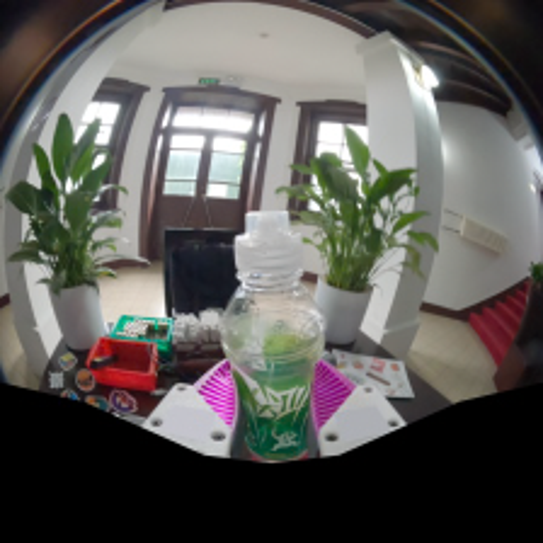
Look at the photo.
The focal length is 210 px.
I want to know how far pixel (216, 197) is from the camera.
~3.30m.
How distant is pixel (258, 289) from pixel (231, 112)?
~3.98m.
Taking 1m as the threshold, is pixel (231, 112) beyond it from the camera?
Yes.
Which is nearer to the camera, would you say: pixel (309, 132) or pixel (221, 301)?
Pixel (221, 301).
Camera-wise, pixel (258, 289) or pixel (209, 197), which is closer?
Pixel (258, 289).
